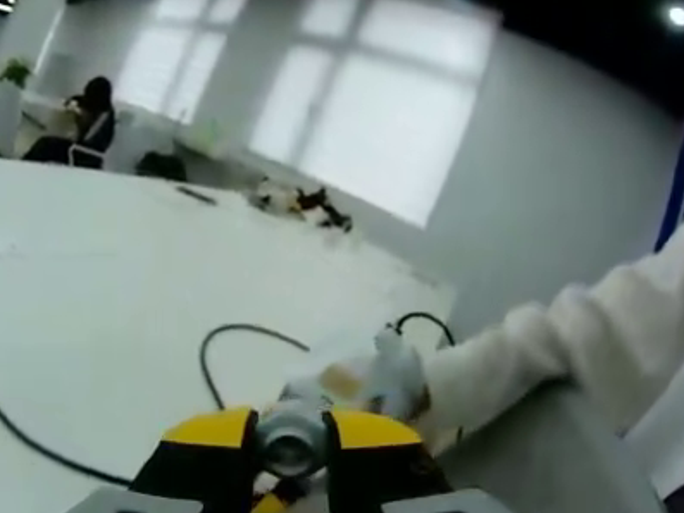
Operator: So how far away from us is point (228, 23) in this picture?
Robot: 2.85 meters
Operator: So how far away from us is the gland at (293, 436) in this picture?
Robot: 0.09 meters
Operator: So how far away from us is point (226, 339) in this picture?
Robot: 0.52 meters
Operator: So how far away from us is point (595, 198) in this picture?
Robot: 2.07 meters
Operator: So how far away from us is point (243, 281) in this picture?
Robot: 0.77 meters
